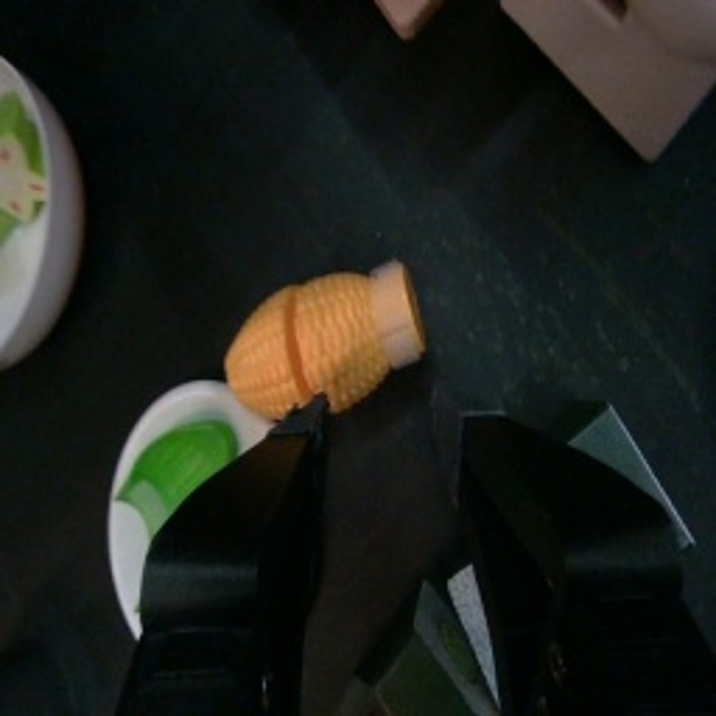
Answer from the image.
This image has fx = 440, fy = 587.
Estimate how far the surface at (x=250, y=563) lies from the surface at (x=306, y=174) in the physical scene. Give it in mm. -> 150 mm.
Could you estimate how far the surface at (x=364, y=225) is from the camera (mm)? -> 187 mm.
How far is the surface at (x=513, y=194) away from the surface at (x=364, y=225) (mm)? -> 60 mm.
